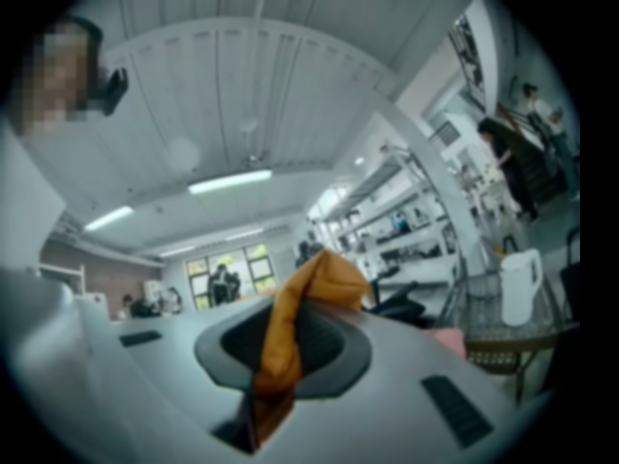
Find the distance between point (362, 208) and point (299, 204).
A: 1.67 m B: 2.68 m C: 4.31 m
C
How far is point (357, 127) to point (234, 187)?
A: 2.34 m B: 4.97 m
A
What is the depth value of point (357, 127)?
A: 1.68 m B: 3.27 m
A
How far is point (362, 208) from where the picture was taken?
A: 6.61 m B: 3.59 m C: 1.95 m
A
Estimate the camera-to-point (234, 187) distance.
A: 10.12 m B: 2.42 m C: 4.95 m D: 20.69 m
B
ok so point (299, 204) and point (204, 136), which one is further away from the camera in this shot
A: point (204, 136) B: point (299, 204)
B
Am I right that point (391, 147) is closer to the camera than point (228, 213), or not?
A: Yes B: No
A
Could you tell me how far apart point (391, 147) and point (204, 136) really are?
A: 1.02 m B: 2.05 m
B
